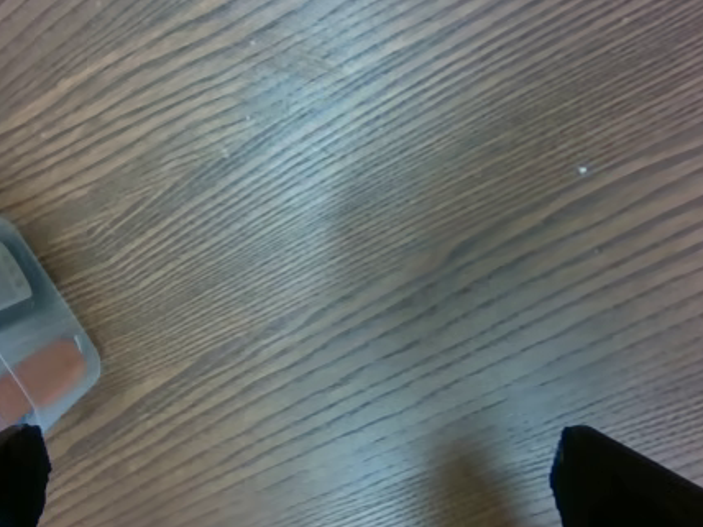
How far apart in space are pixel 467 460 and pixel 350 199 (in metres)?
0.154

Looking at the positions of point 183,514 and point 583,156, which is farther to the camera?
point 183,514

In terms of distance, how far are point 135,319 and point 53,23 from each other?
0.161 metres

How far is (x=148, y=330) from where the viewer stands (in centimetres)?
29.1

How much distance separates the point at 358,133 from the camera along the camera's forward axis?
259 mm

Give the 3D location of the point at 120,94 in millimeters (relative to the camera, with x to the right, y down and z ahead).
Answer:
(-119, -87, 261)

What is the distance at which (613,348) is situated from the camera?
0.276 m

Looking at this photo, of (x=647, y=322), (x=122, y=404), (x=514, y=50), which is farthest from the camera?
(x=122, y=404)

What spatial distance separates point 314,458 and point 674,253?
0.686ft

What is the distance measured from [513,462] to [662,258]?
127mm

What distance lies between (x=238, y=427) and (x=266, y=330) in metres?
0.063

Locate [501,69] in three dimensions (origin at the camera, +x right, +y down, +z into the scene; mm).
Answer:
(67, -88, 249)

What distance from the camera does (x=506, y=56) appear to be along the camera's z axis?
248mm

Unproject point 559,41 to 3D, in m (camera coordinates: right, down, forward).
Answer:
(0.091, -0.098, 0.245)

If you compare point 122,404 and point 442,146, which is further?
point 122,404

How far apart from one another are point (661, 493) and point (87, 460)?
0.329m

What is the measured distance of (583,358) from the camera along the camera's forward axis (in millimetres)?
278

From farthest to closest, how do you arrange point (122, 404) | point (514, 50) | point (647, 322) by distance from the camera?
point (122, 404) → point (647, 322) → point (514, 50)

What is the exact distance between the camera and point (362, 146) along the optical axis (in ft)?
0.855

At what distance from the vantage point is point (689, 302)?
0.268 metres

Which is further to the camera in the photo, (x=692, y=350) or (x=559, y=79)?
(x=692, y=350)

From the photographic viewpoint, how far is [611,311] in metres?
0.271

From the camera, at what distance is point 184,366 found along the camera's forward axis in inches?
11.59
